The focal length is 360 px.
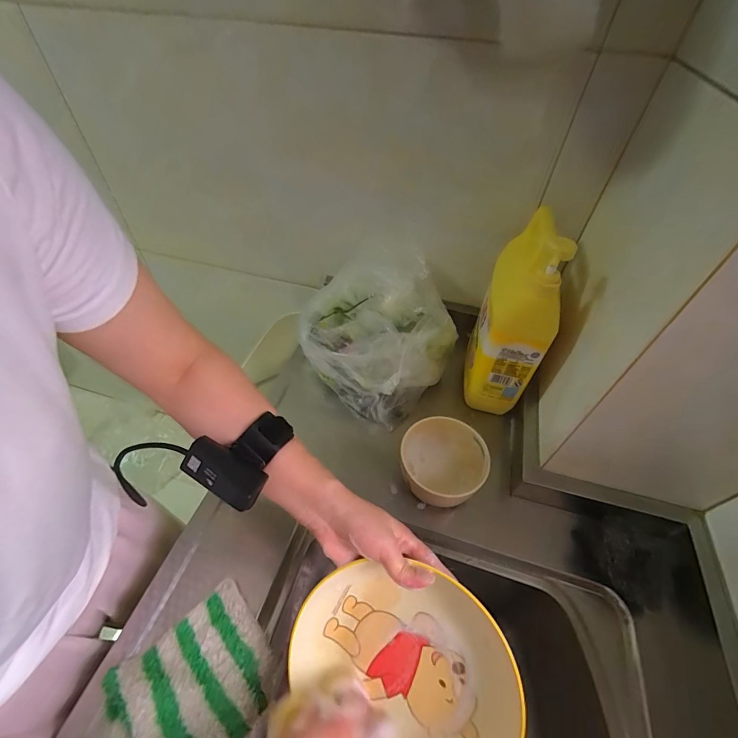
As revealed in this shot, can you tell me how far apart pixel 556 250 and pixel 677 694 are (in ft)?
1.70

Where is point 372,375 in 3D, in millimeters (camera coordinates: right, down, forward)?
(5, 9, 510)

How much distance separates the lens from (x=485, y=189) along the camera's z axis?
1.801ft

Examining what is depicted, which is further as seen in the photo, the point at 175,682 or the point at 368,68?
the point at 368,68

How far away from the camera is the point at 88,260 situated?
0.23 metres

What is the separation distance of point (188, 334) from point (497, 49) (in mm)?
437

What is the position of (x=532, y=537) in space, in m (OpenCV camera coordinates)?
(0.239, 0.247, 0.525)

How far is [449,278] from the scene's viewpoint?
0.67m

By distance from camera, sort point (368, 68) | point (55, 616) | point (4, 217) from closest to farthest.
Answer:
point (4, 217), point (55, 616), point (368, 68)

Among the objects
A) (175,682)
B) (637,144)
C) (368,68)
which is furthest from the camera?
(368,68)

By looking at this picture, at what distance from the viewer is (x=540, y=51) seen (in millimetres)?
372

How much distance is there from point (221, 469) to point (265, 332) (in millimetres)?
612

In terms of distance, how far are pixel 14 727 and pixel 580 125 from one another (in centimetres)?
79.7

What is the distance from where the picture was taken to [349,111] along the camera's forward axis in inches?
20.13

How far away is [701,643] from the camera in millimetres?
412

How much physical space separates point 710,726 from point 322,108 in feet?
2.90

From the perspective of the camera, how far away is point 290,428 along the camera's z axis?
0.36m

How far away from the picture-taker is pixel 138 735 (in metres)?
0.31

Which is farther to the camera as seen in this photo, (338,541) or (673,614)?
(673,614)

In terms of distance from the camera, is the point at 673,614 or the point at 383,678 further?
the point at 673,614

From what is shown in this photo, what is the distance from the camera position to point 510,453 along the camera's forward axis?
56.2 cm

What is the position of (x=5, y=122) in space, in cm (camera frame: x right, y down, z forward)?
(-16.8, -11.4, 16.6)

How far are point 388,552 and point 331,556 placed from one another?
5.7 centimetres
